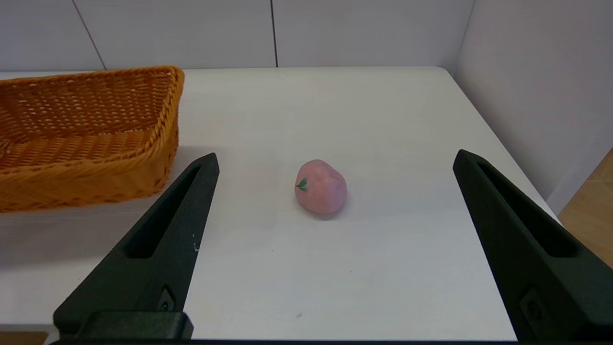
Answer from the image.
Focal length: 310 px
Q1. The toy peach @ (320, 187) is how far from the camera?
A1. about 12.1 in

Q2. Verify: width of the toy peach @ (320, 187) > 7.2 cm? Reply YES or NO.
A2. NO

